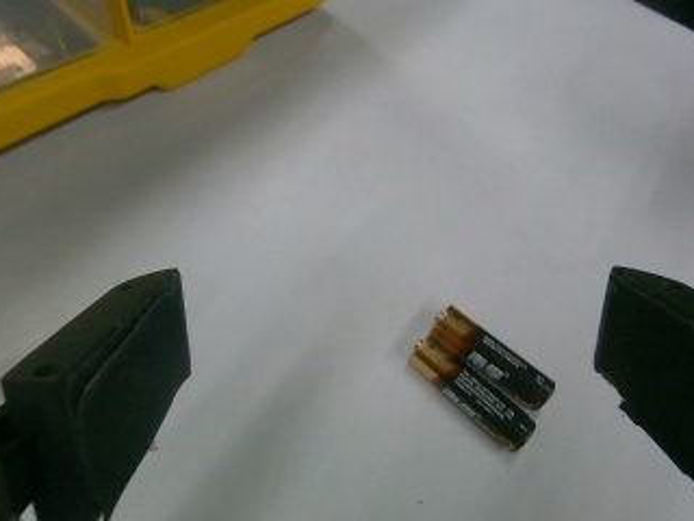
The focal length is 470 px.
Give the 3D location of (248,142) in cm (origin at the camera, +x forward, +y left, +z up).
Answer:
(22.6, 4.7, 5.7)

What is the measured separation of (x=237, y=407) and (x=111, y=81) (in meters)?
0.150

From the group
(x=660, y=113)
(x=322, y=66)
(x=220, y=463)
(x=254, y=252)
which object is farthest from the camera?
(x=660, y=113)

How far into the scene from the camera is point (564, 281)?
22.0 cm

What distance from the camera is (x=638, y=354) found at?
8.3 centimetres

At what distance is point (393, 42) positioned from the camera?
29.2 cm

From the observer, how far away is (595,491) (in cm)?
17.3

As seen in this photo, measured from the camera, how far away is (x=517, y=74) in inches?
11.82

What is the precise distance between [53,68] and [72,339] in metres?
0.173

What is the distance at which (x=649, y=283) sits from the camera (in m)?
0.084

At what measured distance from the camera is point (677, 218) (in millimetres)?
260

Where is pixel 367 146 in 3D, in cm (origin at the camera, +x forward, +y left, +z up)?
(24.0, -1.0, 5.8)

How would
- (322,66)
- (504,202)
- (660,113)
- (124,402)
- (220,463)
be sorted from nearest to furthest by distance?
(124,402), (220,463), (504,202), (322,66), (660,113)

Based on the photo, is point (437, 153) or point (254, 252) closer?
point (254, 252)

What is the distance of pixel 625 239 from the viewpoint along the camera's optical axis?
243mm

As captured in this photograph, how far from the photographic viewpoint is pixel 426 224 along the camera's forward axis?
221 mm

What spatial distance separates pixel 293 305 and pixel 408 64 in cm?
17.7

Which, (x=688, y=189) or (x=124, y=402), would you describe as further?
(x=688, y=189)

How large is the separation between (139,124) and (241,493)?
0.541ft

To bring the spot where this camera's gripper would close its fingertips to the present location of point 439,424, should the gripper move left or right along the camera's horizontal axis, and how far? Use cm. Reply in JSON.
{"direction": "right", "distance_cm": 2.5}

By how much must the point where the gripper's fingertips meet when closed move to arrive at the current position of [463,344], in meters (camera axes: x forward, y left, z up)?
(0.068, -0.035, -0.025)

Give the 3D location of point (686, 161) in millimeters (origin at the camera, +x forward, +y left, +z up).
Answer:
(287, -208, 61)

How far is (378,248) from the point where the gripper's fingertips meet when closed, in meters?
0.096

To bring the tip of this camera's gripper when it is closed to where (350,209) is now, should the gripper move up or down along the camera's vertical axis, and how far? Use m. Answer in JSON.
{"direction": "up", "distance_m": 0.031}

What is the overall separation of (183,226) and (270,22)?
135 millimetres

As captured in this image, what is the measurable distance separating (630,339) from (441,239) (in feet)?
0.445
